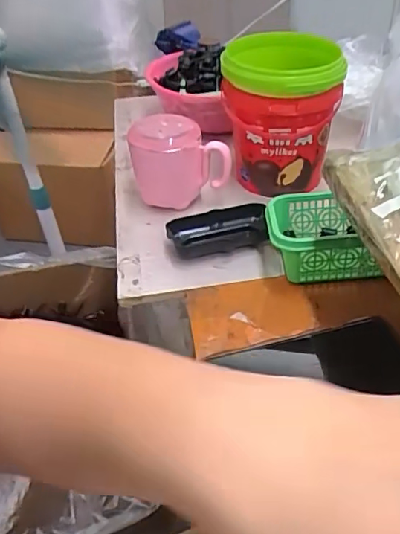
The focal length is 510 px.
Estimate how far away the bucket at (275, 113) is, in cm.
60.2
